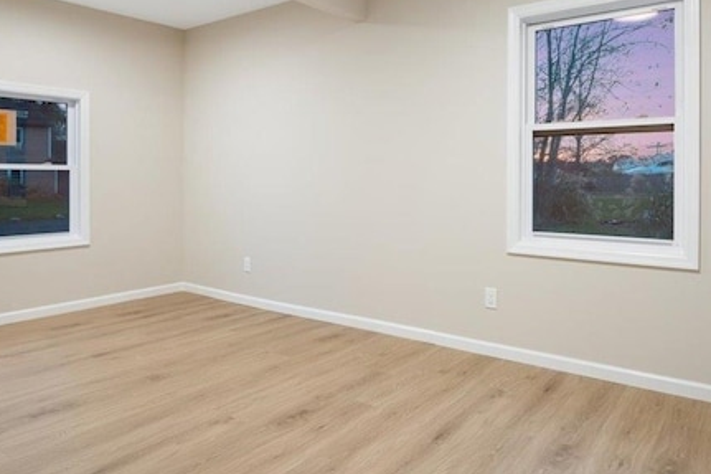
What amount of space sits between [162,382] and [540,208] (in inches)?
101

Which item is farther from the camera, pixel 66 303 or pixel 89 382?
pixel 66 303

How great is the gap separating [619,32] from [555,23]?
1.30 feet

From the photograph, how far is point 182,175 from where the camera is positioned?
221 inches

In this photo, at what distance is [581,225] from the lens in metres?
3.21

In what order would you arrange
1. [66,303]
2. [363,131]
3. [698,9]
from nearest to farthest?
[698,9]
[363,131]
[66,303]

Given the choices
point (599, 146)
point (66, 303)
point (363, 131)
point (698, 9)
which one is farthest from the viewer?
point (66, 303)

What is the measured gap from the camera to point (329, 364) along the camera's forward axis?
11.2 feet

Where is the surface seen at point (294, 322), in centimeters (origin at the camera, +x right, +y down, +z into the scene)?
(-49, 70, 440)

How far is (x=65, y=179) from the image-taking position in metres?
4.91

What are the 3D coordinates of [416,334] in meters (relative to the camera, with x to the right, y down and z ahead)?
(0.46, 0.71, 3.82)

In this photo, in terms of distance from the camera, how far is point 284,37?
178 inches

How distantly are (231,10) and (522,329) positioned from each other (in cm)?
377

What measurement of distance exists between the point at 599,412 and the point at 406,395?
3.28ft

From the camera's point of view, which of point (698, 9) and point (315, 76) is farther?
point (315, 76)

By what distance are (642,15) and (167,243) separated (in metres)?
4.72

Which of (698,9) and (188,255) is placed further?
(188,255)

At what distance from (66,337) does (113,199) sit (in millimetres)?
1500

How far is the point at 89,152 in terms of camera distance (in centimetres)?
487

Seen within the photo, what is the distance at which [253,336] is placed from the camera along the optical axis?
4056 millimetres

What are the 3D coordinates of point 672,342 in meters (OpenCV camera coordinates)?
(1.75, 0.58, 2.75)

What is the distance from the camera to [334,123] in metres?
4.22

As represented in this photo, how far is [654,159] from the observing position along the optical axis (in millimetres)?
2888
